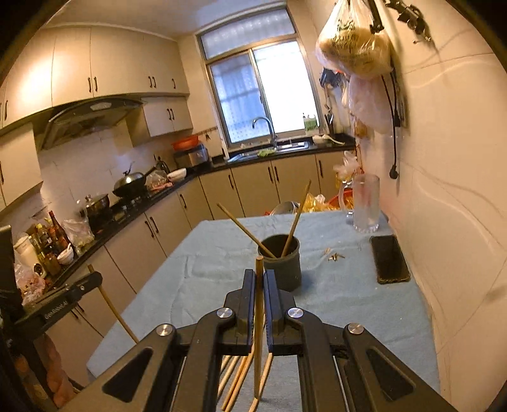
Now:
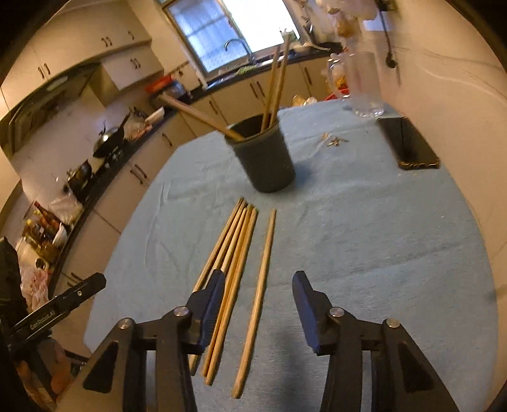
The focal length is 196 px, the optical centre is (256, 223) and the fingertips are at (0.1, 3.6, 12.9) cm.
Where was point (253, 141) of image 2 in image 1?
[280, 260]
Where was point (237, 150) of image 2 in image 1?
[266, 263]
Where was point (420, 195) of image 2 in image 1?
[387, 303]
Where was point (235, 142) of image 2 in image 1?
[266, 257]
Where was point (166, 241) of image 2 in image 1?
[191, 310]
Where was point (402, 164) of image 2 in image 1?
[380, 280]
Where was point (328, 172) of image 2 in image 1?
[325, 283]
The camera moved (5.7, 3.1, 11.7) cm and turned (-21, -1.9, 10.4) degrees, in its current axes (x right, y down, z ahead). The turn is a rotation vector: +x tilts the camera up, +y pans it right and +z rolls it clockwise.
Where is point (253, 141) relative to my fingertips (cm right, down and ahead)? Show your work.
Match in image 1: (280, 260)
Lens distortion: too large to triangulate
Estimated depth ≈ 22.6 cm
Right of the camera ≈ -0.4 cm
Down from the camera ≈ -10.2 cm
From the fingertips = (right, down, depth) − fingertips = (-0.4, -10.2, 22.6) − (0.1, 3.6, 12.9) = (-0.5, -13.8, 9.7) cm
Would closing now pinch that exact spot? no
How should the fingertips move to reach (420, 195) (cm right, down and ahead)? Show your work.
Match in image 1: (387, 303)
Lens distortion: too large to triangulate
Estimated depth ≈ 18.7 cm
Right of the camera ≈ 21.4 cm
Down from the camera ≈ -3.7 cm
From the fingertips = (right, down, depth) − fingertips = (21.4, -3.7, 18.7) − (0.1, 3.6, 12.9) = (21.3, -7.3, 5.8) cm
Would closing now pinch that exact spot? no
